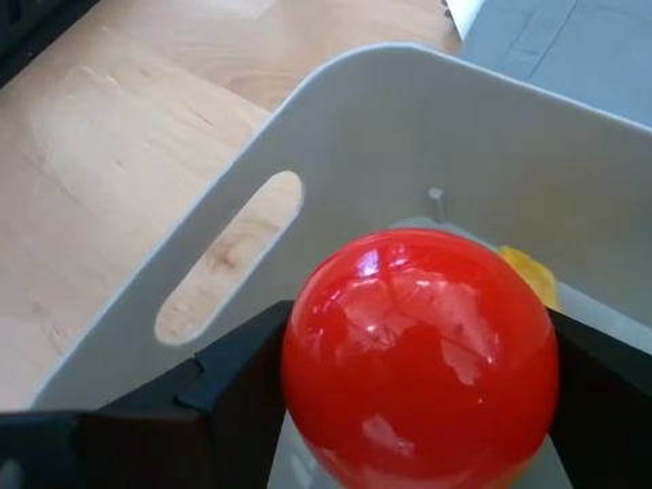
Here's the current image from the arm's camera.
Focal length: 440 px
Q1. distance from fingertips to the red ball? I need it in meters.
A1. 0.040 metres

